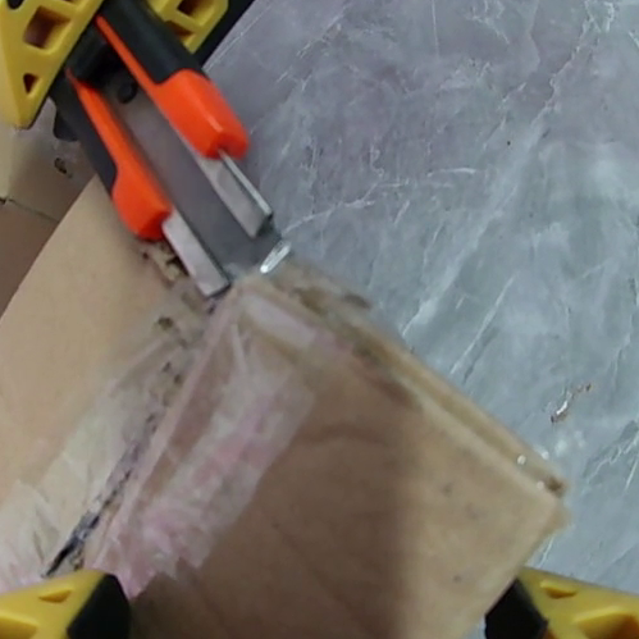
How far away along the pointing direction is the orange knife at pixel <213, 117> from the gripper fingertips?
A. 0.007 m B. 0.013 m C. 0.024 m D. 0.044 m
D.
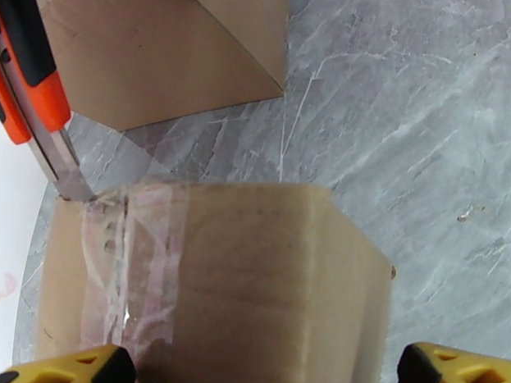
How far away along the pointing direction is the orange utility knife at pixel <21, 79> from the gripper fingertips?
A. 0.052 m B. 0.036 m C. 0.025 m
B.
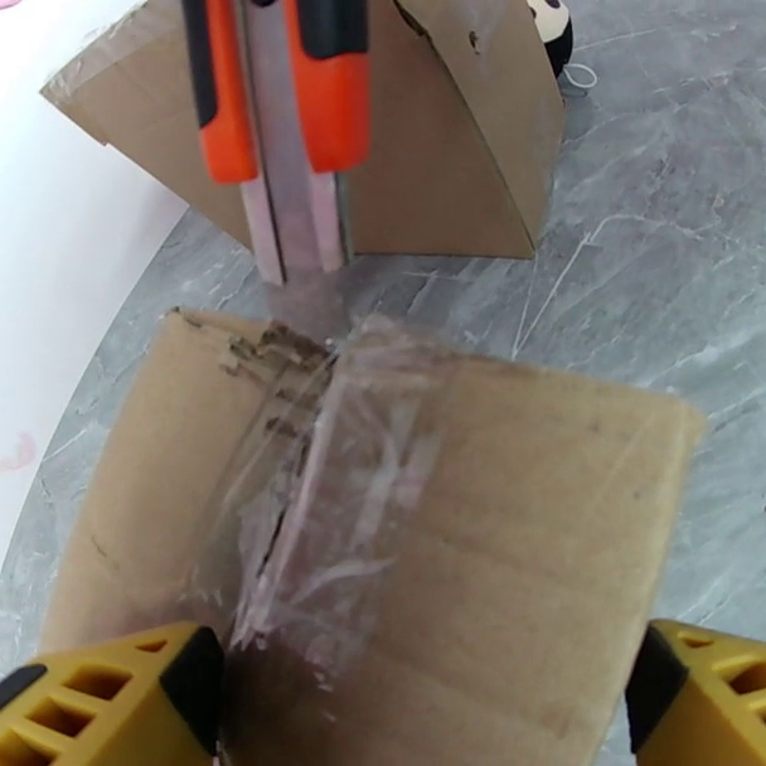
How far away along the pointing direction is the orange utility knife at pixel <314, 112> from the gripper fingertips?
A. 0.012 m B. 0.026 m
B.
